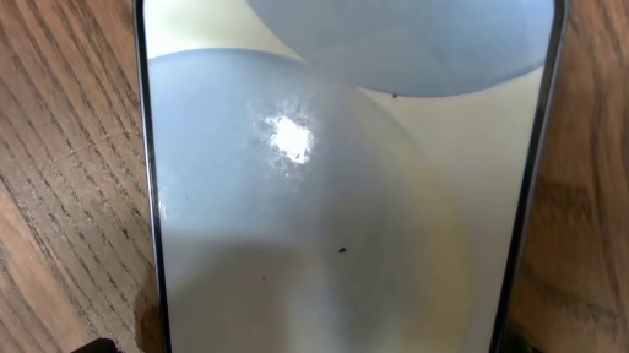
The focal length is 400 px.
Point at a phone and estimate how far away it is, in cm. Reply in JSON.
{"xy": [346, 114], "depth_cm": 7.3}
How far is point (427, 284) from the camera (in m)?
0.08
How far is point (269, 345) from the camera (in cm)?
9.0
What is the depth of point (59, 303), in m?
0.10
